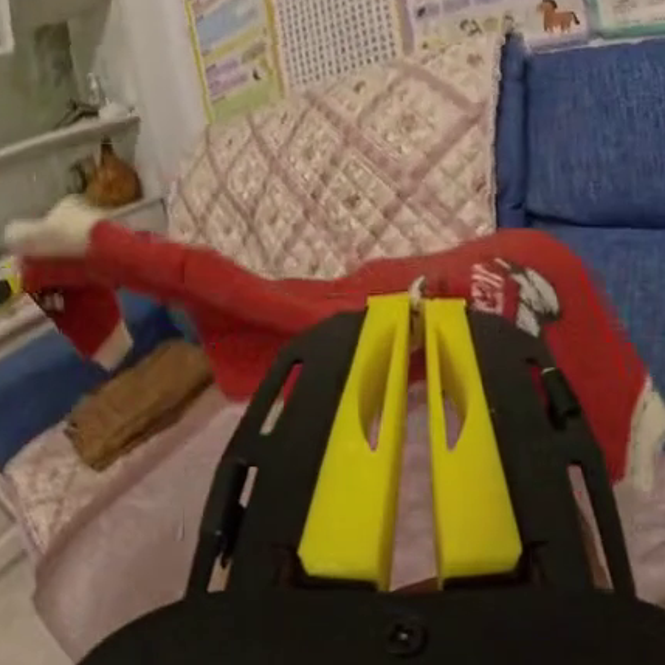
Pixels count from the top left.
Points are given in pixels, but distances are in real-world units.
the spot at pixel (379,151) to the spot at pixel (261,68) straight line = 1.69 m
more distant: the spot at pixel (379,151) or the spot at pixel (261,68) = the spot at pixel (261,68)
the spot at pixel (503,14) vs the spot at pixel (439,129) depth delta = 0.35 m
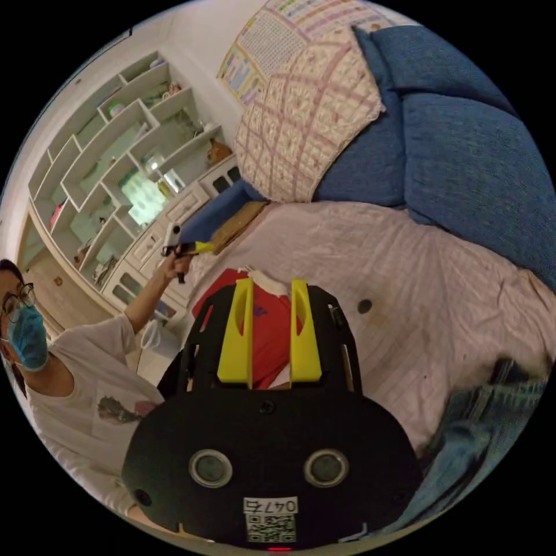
the spot at pixel (399,204) to the spot at pixel (271,153) straight line = 1.02 m
more distant: the spot at pixel (271,153) or the spot at pixel (172,202) = the spot at pixel (172,202)
the spot at pixel (322,168) vs the spot at pixel (389,397) depth delta = 0.48 m
